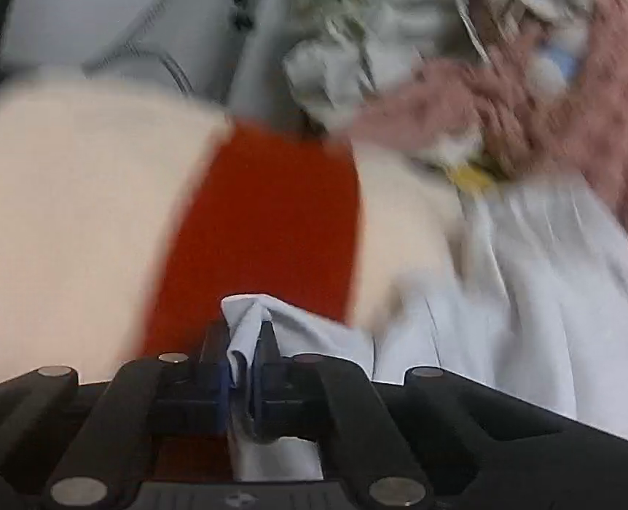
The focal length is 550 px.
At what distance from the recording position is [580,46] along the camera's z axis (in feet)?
2.558

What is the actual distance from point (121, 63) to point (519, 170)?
0.940 meters

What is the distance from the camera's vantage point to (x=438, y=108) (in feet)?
2.821

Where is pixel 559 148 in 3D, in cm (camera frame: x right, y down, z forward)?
(39.2, -15.8, 79.0)

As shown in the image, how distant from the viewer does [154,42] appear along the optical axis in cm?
116.0

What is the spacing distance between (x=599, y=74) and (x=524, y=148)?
181 millimetres

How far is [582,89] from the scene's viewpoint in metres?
0.779

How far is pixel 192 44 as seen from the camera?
3.773 feet

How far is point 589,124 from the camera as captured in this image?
2.512 feet

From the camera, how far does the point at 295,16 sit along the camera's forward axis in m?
1.103

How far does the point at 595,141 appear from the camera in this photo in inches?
30.04

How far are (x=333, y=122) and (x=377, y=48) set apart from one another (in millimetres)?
149

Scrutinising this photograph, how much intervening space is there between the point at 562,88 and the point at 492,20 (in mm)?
162

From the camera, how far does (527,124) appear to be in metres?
0.846

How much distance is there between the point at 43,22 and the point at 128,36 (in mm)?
247

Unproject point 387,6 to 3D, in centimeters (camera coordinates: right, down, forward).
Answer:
(13.6, -41.5, 85.5)

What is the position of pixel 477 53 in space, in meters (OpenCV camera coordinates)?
(0.278, -0.322, 0.830)
